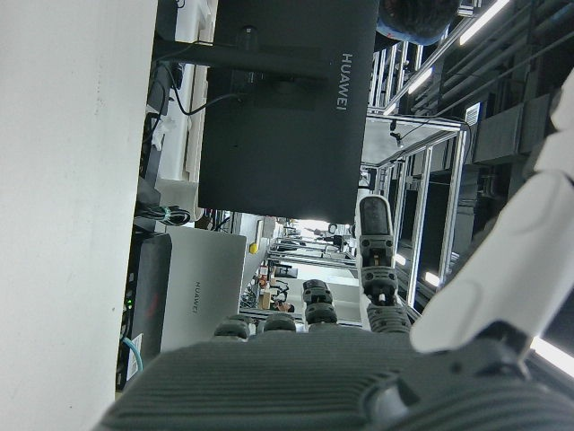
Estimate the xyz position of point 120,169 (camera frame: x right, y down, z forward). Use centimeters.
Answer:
(-20.9, -6.2, 52.0)

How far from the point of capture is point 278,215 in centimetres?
78.6

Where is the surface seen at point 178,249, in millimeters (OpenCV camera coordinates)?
(-237, 66, 906)

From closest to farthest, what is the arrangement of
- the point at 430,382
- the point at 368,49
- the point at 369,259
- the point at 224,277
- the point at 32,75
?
1. the point at 430,382
2. the point at 369,259
3. the point at 32,75
4. the point at 368,49
5. the point at 224,277

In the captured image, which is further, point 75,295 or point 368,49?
point 368,49

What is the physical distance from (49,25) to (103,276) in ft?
0.929

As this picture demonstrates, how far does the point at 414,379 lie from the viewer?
8.3 centimetres

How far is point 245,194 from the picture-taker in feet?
2.611

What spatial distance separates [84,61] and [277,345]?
1.360ft

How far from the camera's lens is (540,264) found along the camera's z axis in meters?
0.087

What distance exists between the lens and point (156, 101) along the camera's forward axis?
30.55 inches

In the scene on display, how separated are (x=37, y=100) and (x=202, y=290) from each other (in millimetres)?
623

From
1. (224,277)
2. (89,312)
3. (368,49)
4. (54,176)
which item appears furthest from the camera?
(224,277)

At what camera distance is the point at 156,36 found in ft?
2.274

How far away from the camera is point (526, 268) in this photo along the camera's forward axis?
87 millimetres

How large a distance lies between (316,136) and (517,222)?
69.3cm

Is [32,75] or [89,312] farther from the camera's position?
[89,312]

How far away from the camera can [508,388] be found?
74 millimetres

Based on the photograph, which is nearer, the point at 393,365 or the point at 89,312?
the point at 393,365

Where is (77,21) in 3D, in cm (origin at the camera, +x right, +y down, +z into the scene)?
(-19.9, -18.7, 39.2)

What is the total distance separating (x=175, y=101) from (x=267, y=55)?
0.301 meters

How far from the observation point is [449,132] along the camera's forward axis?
222.3 cm

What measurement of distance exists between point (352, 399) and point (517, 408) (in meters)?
0.029
